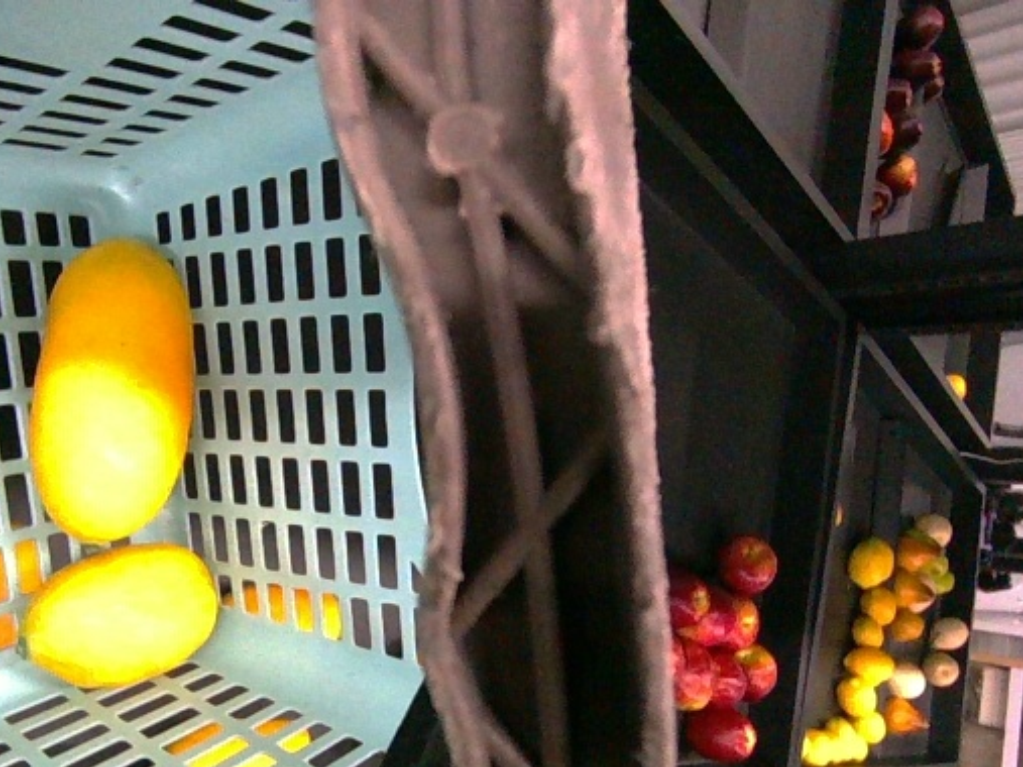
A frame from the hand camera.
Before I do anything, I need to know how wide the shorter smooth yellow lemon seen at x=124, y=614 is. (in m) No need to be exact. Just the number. 0.05
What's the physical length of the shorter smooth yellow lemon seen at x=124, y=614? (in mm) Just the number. 73
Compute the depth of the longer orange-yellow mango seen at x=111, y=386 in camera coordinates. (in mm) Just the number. 275
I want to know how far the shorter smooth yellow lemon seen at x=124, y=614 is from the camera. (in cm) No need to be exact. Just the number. 30
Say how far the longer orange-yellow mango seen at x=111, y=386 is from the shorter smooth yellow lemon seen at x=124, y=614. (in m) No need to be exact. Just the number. 0.09
